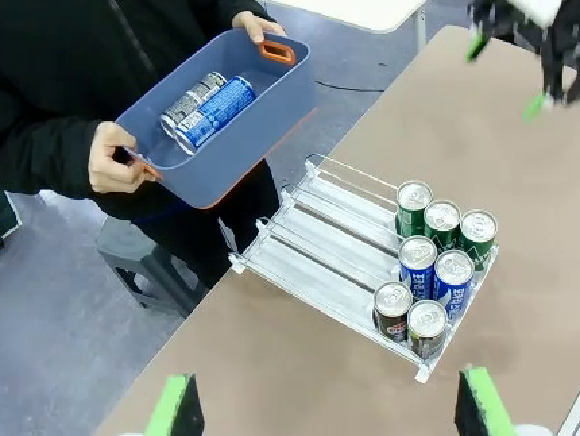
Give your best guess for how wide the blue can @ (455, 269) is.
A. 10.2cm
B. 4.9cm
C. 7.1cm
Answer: B.
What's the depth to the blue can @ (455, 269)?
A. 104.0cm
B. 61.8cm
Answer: B.
